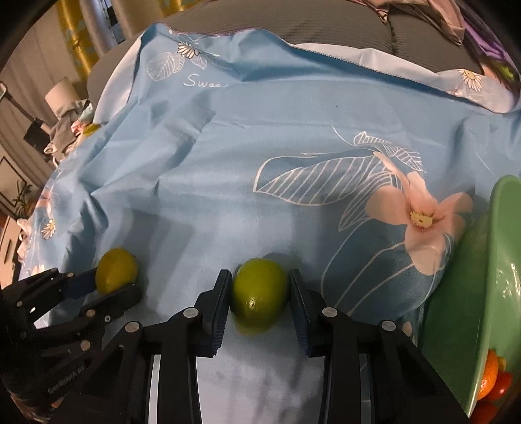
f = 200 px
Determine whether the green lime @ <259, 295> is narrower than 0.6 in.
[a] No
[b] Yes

a

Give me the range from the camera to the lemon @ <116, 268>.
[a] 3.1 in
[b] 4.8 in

b

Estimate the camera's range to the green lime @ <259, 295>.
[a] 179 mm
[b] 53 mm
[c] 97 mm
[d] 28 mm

c

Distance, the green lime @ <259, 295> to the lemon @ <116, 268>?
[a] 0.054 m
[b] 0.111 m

b

